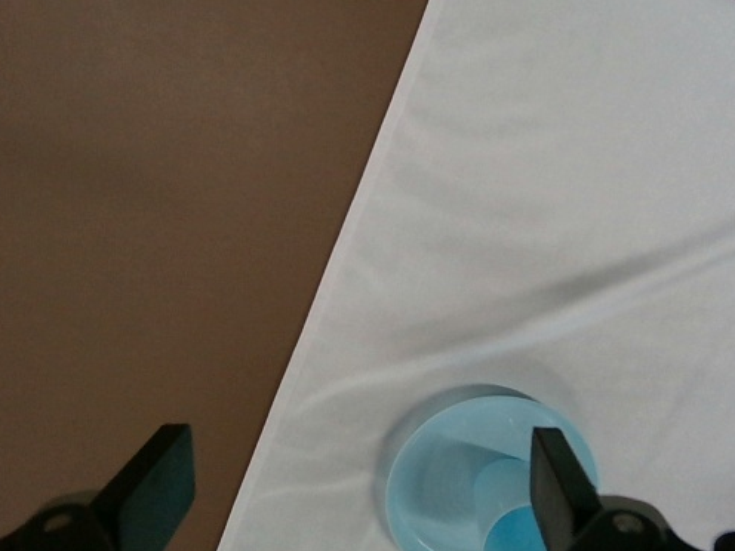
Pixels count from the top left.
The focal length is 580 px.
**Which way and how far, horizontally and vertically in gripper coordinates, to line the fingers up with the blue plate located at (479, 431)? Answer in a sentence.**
The in-plane displacement from the gripper axis to the blue plate located at (479, 431) amounts to 8.1 cm to the right and 13.0 cm down.

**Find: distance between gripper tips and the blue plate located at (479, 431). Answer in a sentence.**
From the fingertips, the distance to the blue plate located at (479, 431) comes to 35.5 cm.

